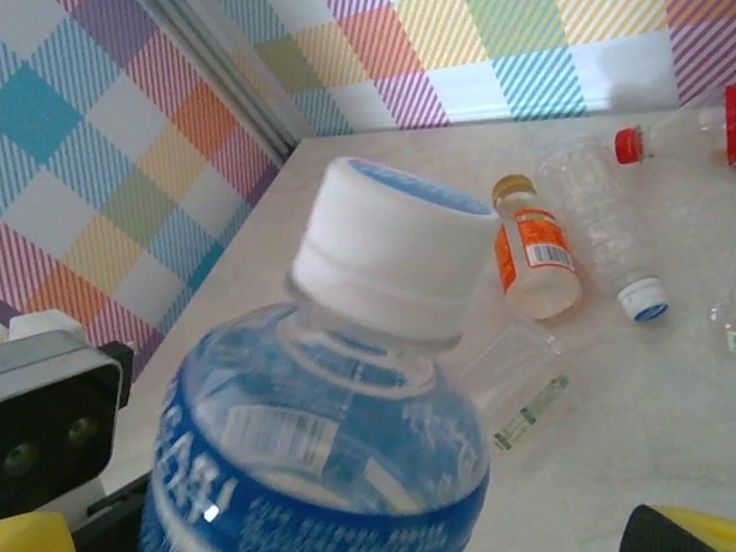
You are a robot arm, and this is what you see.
Would lifting the white cap at 645,300 straight up in the picture leave it on the right side of the image?
(A) no (B) yes
(B)
Filling the blank in 'the white cap at 645,300 is to the ___ of the blue-labelled bottle at 303,528', which word makes it true, left or right?
(A) right (B) left
(A)
